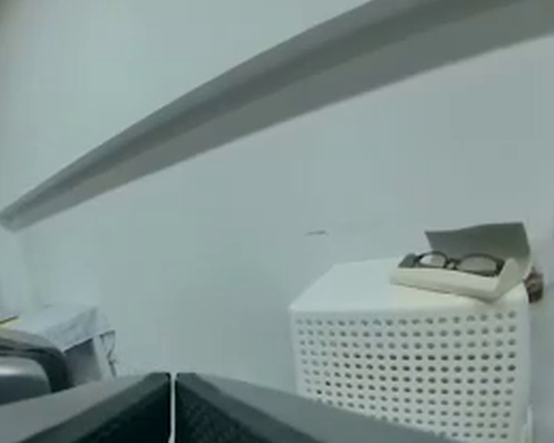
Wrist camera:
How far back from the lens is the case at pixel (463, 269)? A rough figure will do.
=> 39 cm, roughly.
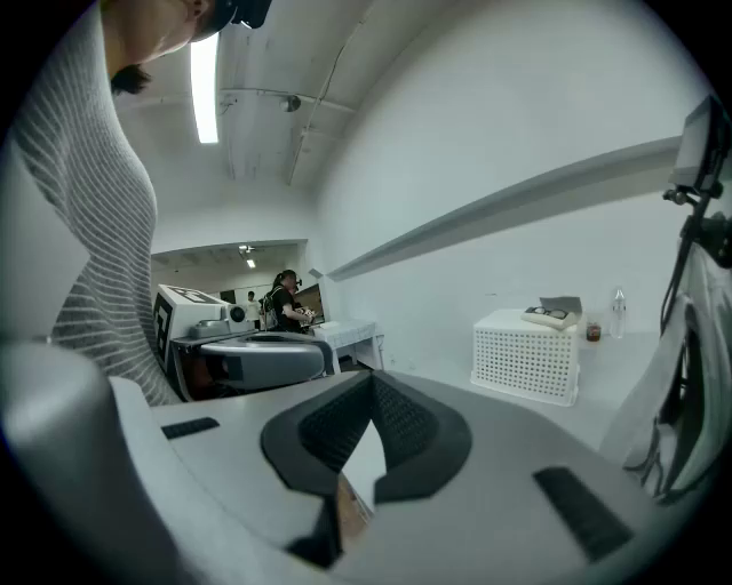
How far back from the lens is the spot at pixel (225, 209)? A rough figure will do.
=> 195 cm, roughly.
